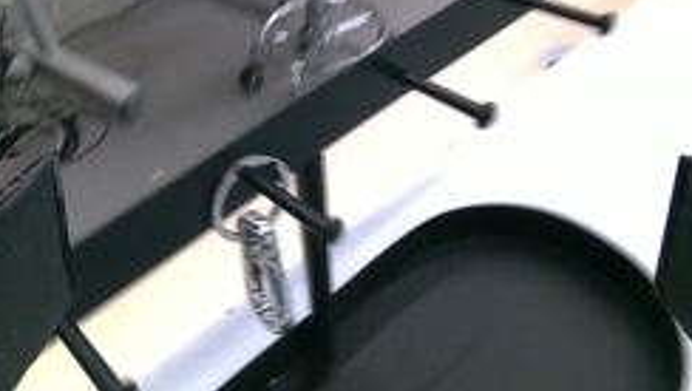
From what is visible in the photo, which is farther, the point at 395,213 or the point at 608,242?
the point at 395,213

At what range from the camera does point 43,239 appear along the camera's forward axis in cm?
8.4

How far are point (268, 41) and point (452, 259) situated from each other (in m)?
1.471

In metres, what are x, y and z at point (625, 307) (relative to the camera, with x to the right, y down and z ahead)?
(0.149, 0.059, 0.348)

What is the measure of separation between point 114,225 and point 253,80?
4.849 ft

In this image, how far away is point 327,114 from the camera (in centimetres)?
19.9

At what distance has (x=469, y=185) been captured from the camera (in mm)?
422

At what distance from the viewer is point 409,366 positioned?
336 millimetres

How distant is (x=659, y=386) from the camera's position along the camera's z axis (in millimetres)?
319

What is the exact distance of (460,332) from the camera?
1.140 feet

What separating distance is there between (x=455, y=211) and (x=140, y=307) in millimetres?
202

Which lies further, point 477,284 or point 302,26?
point 302,26

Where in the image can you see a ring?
(265, 264)

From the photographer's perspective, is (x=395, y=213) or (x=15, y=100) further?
(x=15, y=100)

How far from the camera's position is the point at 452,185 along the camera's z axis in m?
0.423

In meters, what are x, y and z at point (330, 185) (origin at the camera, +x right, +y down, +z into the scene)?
(-0.012, -0.008, 0.451)

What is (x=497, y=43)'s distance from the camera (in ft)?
1.841

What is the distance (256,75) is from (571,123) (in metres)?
1.236
